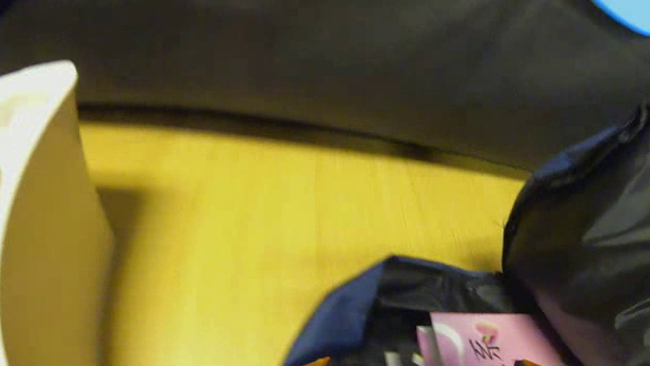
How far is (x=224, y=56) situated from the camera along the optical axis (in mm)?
296

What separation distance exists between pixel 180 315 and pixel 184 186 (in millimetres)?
161

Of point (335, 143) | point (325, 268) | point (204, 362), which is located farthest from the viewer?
point (335, 143)

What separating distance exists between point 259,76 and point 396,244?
24.9 cm

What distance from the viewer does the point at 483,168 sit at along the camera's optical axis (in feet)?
1.677

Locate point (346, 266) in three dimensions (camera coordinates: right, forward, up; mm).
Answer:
(19, 326, -93)

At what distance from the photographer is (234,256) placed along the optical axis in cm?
31.3

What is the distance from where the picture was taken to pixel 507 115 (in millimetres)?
377

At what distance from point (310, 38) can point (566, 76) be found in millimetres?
299

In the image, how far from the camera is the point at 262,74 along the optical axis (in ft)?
1.047

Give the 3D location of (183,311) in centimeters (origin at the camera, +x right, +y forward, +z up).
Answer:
(-13.4, 26.4, -11.9)

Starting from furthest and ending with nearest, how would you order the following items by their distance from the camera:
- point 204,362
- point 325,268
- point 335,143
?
point 335,143 → point 325,268 → point 204,362

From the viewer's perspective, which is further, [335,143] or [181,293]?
[335,143]

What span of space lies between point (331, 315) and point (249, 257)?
11.5cm

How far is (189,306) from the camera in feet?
0.882

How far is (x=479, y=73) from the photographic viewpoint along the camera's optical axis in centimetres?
32.6

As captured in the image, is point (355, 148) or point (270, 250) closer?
point (270, 250)

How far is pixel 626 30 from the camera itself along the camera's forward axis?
241 mm

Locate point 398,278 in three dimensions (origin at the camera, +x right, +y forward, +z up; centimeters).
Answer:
(5.9, 26.3, -9.0)

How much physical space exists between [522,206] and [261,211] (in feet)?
0.836

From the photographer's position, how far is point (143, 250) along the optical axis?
0.979ft

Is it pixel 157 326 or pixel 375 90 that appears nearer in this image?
pixel 157 326

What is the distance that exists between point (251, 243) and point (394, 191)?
0.197 meters
